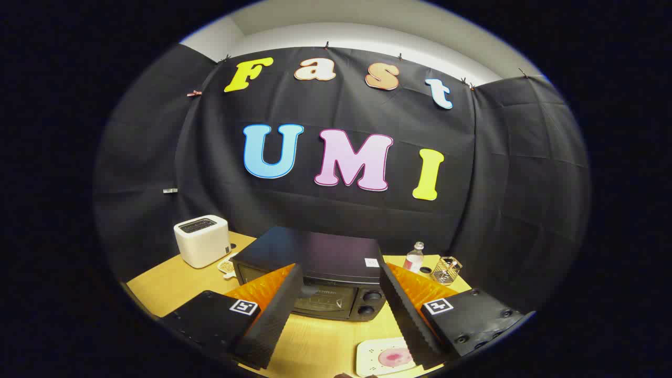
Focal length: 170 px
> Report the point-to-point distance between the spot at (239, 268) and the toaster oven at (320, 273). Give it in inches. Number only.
7
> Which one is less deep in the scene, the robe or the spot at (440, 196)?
not in frame
